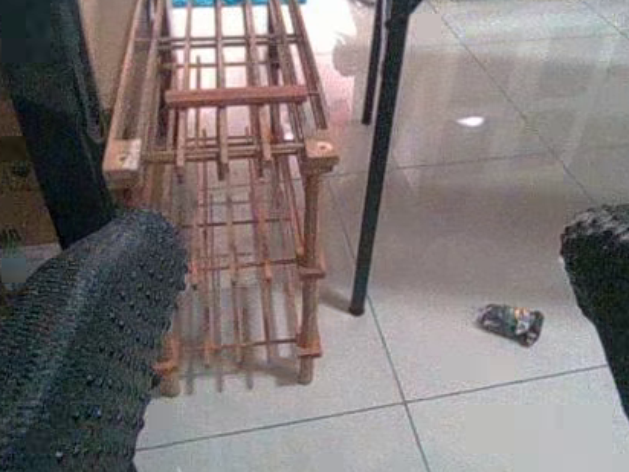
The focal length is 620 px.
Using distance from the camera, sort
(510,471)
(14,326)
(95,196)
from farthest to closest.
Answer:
1. (510,471)
2. (95,196)
3. (14,326)

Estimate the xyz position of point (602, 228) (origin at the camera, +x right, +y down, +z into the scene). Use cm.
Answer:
(4.1, -0.1, 8.9)

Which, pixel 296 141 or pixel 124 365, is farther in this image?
pixel 296 141

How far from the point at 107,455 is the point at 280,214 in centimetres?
99.9

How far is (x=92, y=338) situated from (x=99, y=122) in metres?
0.59

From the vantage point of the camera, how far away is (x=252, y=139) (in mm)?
656

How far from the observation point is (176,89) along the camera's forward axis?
0.73 metres

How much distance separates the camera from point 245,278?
102.6cm

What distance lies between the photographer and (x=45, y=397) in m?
0.06

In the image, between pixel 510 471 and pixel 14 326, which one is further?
pixel 510 471

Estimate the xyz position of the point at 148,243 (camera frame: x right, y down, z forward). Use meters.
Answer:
(-0.024, 0.001, 0.091)

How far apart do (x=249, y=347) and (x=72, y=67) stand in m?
0.53

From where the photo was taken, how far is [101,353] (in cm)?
7.4

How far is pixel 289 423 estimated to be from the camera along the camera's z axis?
0.88 metres

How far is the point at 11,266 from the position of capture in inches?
34.66

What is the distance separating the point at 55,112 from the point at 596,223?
571 mm

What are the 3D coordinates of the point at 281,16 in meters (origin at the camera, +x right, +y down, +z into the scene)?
(-0.046, -0.309, 0.853)

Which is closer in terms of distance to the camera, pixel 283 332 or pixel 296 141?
pixel 296 141

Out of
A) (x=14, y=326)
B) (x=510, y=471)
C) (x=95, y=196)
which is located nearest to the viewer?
(x=14, y=326)

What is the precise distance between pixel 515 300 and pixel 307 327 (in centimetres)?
39.5

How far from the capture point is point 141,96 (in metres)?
0.69

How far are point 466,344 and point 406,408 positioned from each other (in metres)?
0.15

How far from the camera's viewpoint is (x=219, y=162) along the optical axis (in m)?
0.62
